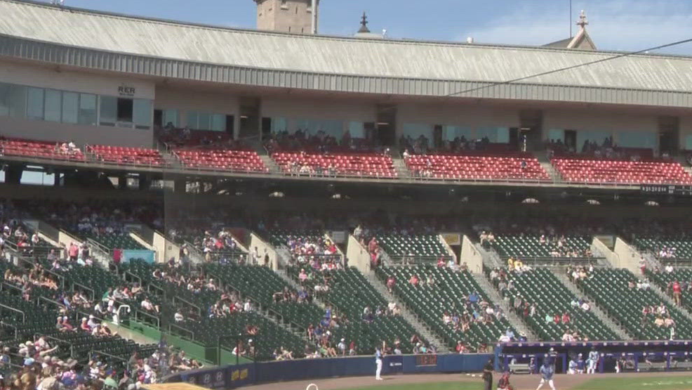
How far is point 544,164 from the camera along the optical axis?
57.6 metres

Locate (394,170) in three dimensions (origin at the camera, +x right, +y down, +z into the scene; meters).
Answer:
(2.23, -1.14, 54.90)

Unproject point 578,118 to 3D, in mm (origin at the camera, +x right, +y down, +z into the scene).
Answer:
(11951, -3949, 60157)

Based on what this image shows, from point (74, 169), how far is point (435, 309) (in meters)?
15.7

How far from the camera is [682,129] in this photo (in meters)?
61.5

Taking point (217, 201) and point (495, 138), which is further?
point (495, 138)

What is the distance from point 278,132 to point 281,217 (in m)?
5.15

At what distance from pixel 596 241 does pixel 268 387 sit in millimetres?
23192

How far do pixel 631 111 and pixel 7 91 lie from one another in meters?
30.5

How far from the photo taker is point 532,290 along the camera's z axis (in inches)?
1979

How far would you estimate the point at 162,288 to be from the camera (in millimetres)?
39597

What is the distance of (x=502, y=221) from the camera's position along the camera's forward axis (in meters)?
57.6

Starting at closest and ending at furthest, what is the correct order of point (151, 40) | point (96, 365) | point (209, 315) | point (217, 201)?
point (96, 365), point (209, 315), point (217, 201), point (151, 40)

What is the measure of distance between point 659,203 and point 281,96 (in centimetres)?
2015

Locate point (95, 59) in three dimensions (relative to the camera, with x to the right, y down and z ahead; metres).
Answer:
(-10.31, -5.62, 50.59)

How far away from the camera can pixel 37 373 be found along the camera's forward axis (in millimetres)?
18580

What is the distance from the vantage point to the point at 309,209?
54694mm

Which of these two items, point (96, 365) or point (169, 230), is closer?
point (96, 365)

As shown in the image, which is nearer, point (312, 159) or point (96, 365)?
point (96, 365)

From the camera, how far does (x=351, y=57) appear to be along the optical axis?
58.3 meters

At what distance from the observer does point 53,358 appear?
25.9 m

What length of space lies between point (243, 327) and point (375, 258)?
1115 cm

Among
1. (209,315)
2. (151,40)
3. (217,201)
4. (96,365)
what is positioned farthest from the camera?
(151,40)
